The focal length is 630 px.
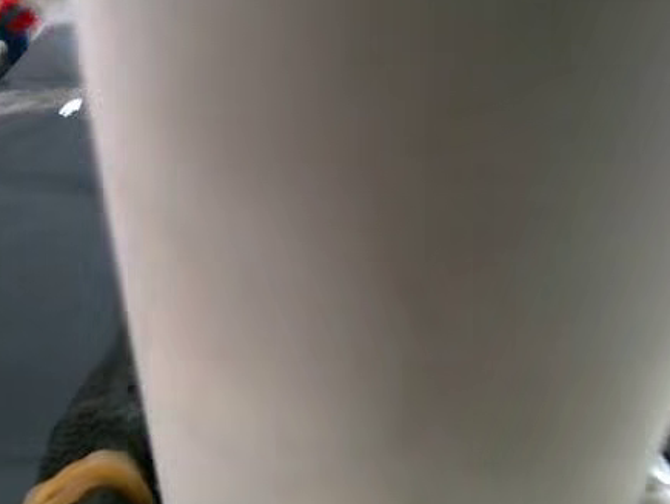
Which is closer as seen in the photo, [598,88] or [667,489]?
[598,88]

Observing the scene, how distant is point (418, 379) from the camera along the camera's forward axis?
0.174ft

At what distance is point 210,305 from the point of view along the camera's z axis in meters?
0.054

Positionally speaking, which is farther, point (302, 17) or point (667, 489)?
point (667, 489)

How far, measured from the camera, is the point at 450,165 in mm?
45

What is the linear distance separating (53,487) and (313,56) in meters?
0.049

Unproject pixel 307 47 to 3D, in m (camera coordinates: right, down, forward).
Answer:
(-0.002, -0.014, 0.043)

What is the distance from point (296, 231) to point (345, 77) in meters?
0.012

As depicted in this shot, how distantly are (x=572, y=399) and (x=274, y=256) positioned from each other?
0.093 feet

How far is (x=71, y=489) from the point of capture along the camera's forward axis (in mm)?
61

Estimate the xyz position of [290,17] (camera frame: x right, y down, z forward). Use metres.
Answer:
(-0.003, -0.016, 0.042)

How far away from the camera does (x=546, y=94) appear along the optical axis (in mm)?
43

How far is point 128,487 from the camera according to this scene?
0.063 meters

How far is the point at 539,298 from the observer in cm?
5.0

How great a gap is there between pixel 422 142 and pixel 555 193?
0.40 inches

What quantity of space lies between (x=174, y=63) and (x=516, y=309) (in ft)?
0.106

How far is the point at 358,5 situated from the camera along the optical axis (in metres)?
0.041

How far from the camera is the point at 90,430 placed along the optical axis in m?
0.063

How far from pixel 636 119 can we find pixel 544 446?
29 millimetres

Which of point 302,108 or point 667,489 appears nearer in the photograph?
point 302,108

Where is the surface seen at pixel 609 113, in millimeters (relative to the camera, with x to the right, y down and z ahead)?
(18, -9, 44)
